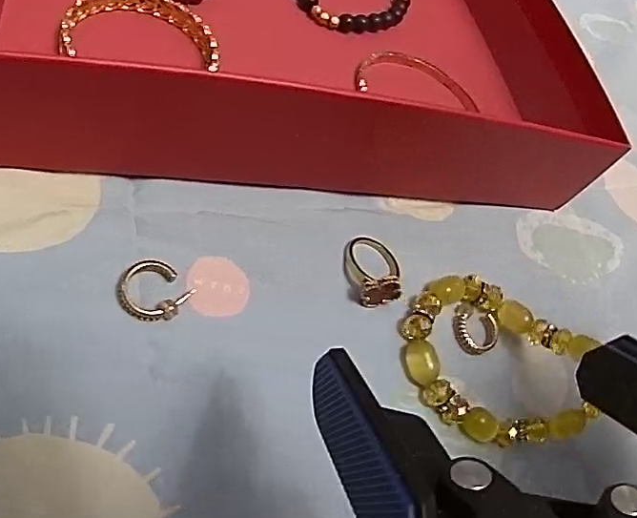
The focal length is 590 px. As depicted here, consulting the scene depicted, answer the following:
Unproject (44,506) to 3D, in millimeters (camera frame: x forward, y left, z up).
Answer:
(127, 64, -64)

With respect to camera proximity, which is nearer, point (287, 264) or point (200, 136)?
point (200, 136)

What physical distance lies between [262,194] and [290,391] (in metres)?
0.07

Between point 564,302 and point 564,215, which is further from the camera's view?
point 564,215

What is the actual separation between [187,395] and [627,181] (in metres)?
0.27

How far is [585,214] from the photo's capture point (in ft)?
0.87

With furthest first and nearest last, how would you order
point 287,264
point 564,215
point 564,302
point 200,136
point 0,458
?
point 564,215 > point 564,302 > point 287,264 > point 200,136 > point 0,458

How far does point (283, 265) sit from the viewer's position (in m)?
0.18

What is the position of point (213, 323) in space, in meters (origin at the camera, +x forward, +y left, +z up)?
(0.167, 0.030, -0.019)

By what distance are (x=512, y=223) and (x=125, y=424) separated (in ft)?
0.56

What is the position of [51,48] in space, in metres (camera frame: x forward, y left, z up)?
(0.182, 0.092, 0.075)

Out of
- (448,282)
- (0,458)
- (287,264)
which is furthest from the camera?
(448,282)

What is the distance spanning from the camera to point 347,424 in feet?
0.35

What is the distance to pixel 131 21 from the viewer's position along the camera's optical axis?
0.666 ft

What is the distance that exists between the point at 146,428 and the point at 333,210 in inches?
3.79

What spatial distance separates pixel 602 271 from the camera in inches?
9.97

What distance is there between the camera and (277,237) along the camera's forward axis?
0.616ft

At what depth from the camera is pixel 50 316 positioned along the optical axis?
147mm

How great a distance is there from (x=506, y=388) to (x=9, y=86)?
18.7 cm

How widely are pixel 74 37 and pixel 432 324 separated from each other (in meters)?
0.16

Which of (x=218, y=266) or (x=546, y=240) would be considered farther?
(x=546, y=240)

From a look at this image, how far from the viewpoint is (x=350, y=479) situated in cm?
10.4

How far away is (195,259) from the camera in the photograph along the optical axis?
0.567 ft
